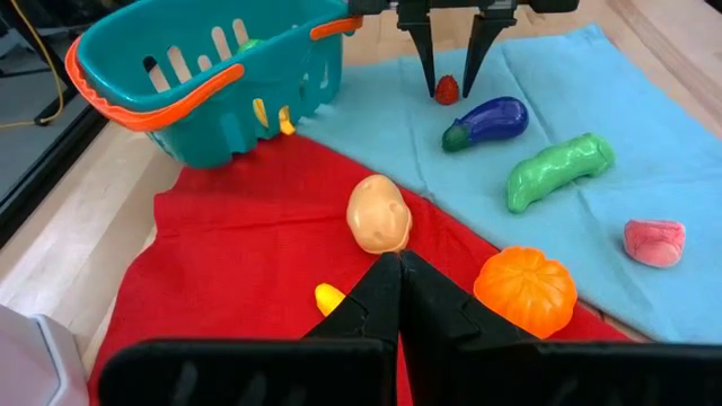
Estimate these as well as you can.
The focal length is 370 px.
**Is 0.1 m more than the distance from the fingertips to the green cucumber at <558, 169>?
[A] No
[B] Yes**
[A] No

